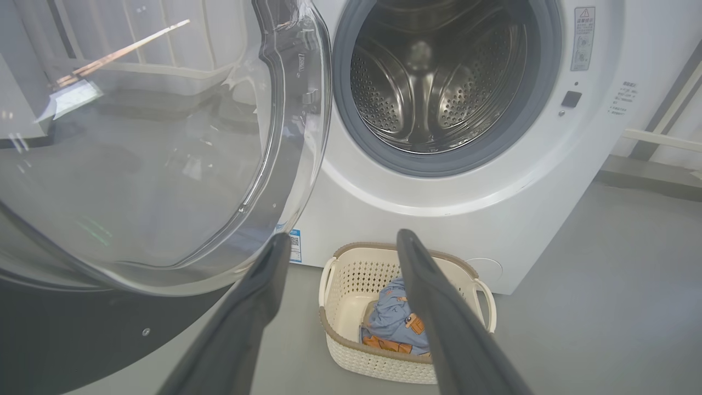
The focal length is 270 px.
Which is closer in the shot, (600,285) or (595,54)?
(595,54)

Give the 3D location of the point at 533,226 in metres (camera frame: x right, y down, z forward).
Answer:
(0.345, 0.064, 0.498)

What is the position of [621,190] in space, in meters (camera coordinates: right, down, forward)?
(1.195, -0.009, 1.139)

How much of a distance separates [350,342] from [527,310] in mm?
463

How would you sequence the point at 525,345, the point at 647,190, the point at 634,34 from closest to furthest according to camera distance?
the point at 634,34, the point at 525,345, the point at 647,190

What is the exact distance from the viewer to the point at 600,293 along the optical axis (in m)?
0.664

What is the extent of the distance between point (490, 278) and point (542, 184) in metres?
0.245

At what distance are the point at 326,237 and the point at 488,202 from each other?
32.5cm

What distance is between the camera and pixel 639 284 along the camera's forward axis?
694 mm

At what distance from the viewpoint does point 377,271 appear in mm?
587

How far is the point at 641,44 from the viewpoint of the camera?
322 millimetres

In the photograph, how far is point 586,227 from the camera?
0.893m

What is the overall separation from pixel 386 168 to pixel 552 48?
0.291 meters

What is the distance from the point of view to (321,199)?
526 millimetres

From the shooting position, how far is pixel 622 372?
0.501 metres

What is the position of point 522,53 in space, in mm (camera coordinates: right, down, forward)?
(259, -208, 394)

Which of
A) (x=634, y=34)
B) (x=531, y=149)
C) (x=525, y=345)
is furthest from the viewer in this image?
(x=525, y=345)

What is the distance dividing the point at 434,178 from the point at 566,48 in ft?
0.849

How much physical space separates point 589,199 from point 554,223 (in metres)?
0.800

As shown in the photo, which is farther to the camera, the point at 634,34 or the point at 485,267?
the point at 485,267

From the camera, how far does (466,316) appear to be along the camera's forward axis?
7.1 cm

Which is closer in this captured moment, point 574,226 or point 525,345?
point 525,345

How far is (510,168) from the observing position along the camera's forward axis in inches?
18.02
